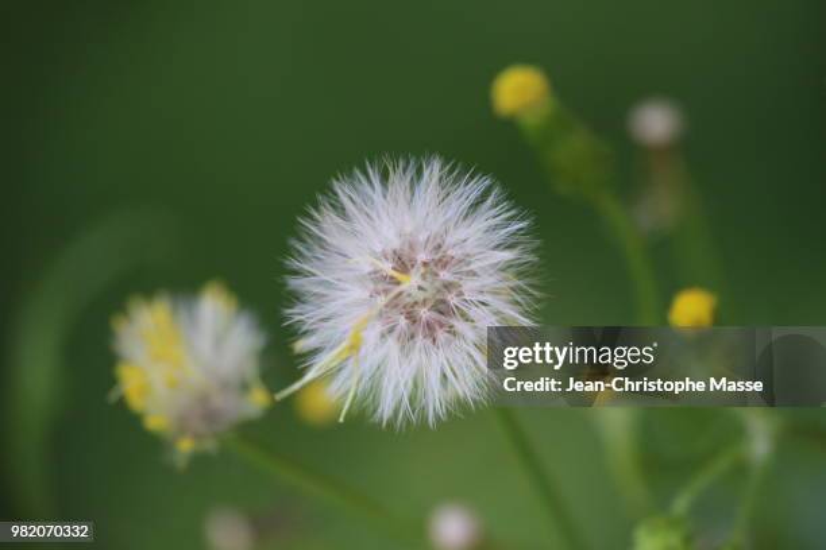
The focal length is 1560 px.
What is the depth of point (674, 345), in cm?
12.1
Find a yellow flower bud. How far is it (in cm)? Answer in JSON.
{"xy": [520, 90], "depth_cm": 12.7}
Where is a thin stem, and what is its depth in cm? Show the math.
Position in the image: (321, 487)
Edge pixels: (223, 438), (420, 537)
Apparent size = √((420 − 223)² + (537 − 438)²) = 220 px
True size ≈ 1.7 cm
Depth = focal length × true size ÷ apparent size = 1560 × 1.7 ÷ 220 = 12.1 cm
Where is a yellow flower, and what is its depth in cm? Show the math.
Position in the image: (189, 365)
Edge pixels: (150, 298), (228, 429)
Apparent size = √((228 − 150)² + (429 − 298)²) = 152 px
True size ≈ 1.3 cm
Depth = focal length × true size ÷ apparent size = 1560 × 1.3 ÷ 152 = 13.3 cm
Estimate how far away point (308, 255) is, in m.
0.118
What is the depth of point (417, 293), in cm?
11.3
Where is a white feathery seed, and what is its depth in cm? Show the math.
Position in the image: (409, 287)
Edge pixels: (342, 417), (452, 166)
Apparent size = √((452 − 342)² + (417 − 166)²) = 274 px
True size ≈ 2.0 cm
Depth = focal length × true size ÷ apparent size = 1560 × 2.0 ÷ 274 = 11.4 cm
